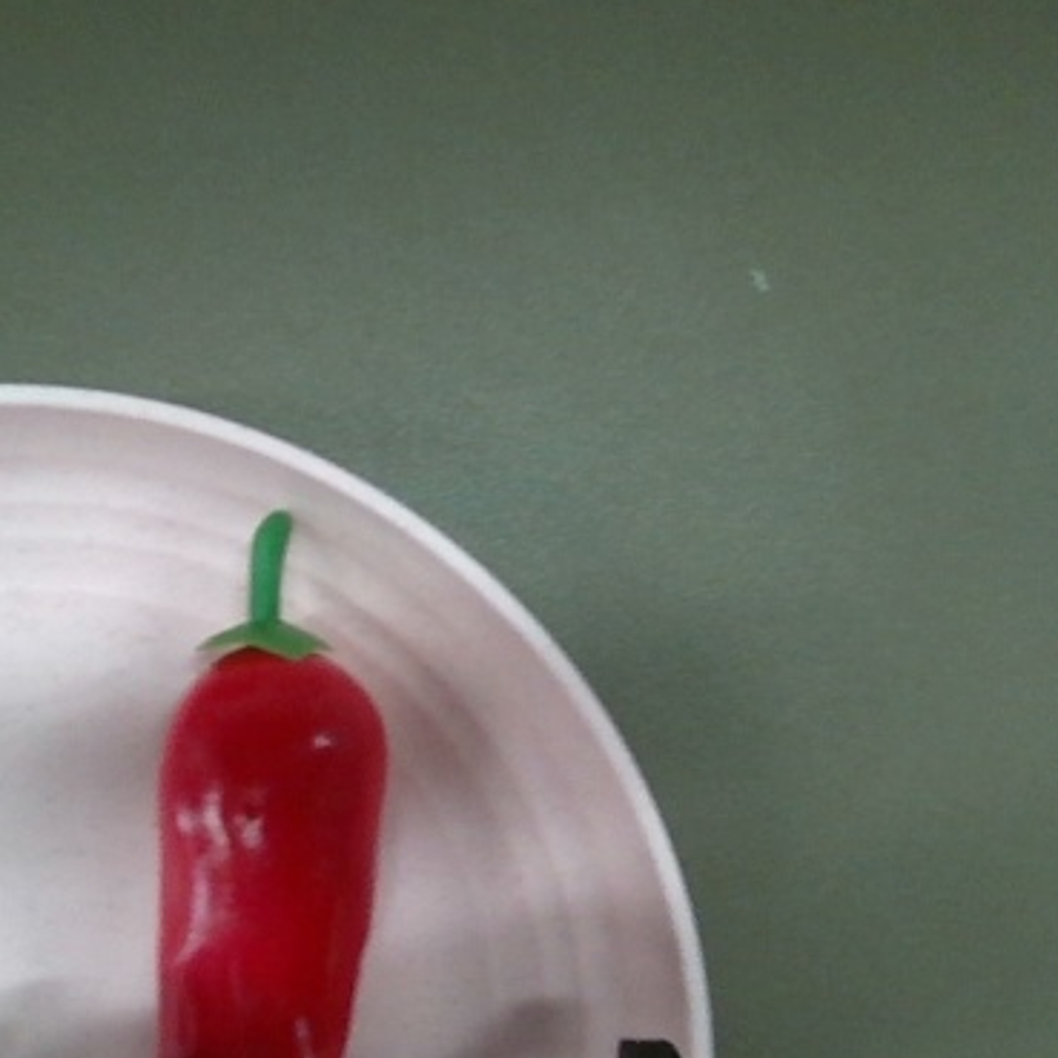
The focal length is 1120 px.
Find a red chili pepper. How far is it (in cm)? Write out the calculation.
Pixel: (276, 752)
Edge pixels: (161, 912), (366, 934)
Size in pixels = sqrt((366 - 161)^2 + (934 - 912)^2) = 206 px
Actual size: about 3.0 cm
Depth = focal length * actual size / size in pixels = 1120 * 3.0 / 206 = 16.3 cm
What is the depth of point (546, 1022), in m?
0.169
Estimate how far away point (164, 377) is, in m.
0.181
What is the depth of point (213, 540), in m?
0.163
